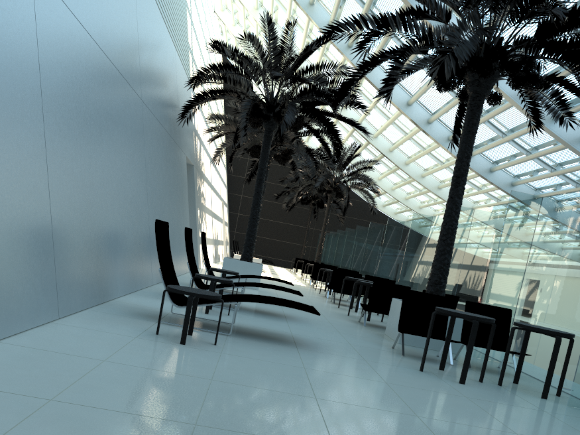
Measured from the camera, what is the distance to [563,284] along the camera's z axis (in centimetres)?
782

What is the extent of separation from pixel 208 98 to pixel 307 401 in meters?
11.7

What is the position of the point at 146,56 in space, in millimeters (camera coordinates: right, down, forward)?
(-2692, -2976, 11541)

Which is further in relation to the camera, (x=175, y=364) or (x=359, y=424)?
(x=175, y=364)

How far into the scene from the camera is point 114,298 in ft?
25.4

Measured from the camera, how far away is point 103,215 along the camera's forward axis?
7.55 m

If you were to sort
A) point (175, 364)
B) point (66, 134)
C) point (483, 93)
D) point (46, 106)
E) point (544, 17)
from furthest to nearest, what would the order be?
point (483, 93) > point (544, 17) > point (66, 134) > point (46, 106) > point (175, 364)

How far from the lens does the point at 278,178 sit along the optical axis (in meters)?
40.0

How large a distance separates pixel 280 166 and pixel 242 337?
33728mm

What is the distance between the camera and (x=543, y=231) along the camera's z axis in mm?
8764

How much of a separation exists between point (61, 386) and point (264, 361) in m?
2.33

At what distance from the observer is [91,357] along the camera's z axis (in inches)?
169

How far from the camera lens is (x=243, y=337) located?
658 centimetres

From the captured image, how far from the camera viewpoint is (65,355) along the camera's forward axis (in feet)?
13.7

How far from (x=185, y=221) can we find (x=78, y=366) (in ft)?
40.2

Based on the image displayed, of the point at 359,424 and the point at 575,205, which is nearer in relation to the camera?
the point at 359,424

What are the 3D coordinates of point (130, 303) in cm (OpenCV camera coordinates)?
(-214, 114, 766)

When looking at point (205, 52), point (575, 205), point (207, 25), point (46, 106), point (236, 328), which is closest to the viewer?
point (46, 106)

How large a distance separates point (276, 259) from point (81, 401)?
36.5m

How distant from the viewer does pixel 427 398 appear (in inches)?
202

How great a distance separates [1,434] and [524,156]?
18.7m

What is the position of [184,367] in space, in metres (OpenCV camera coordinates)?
(-0.85, 1.20, 4.53)

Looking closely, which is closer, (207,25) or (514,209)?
(514,209)
